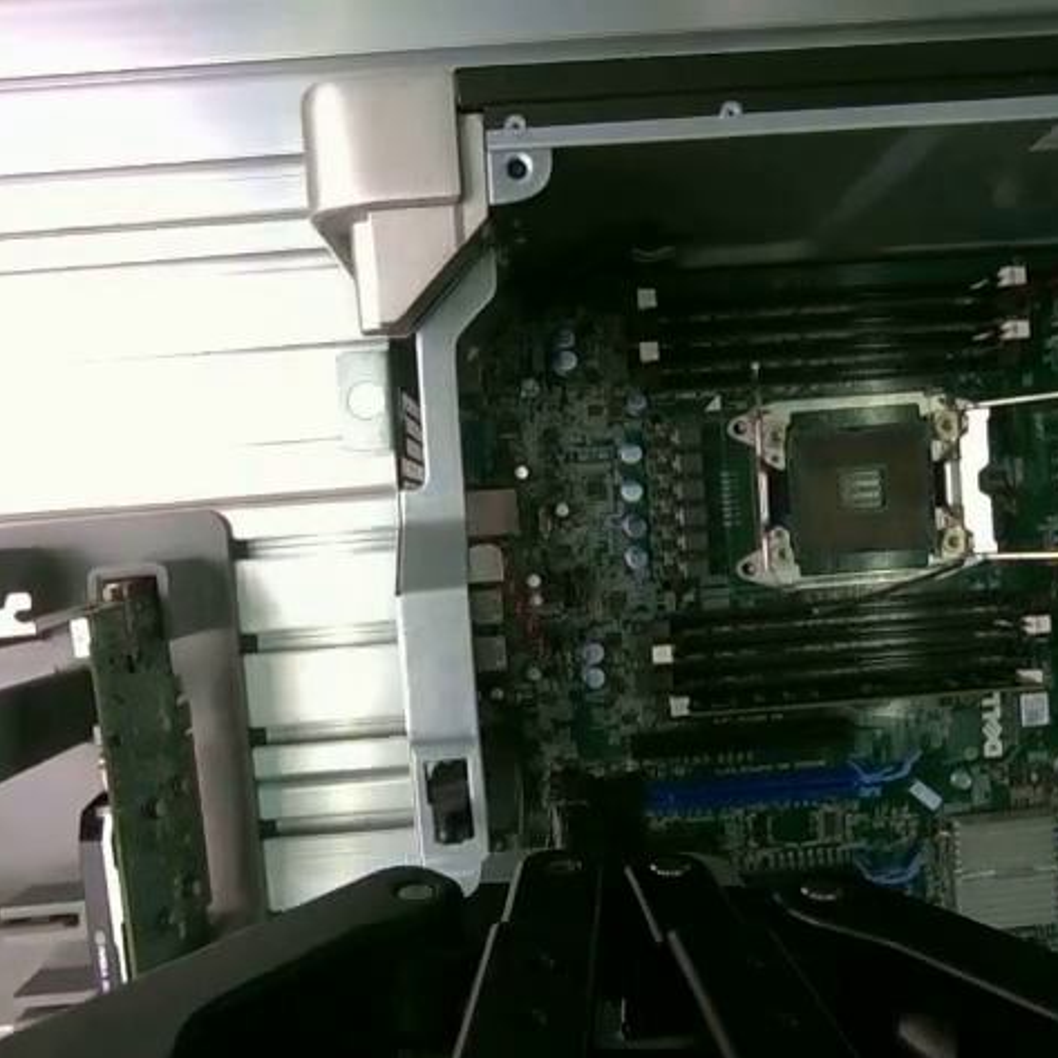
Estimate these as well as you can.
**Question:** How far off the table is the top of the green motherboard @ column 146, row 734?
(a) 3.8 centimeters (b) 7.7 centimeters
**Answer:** b

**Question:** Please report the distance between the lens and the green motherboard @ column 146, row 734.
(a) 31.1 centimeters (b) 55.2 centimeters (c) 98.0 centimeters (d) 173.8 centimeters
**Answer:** a

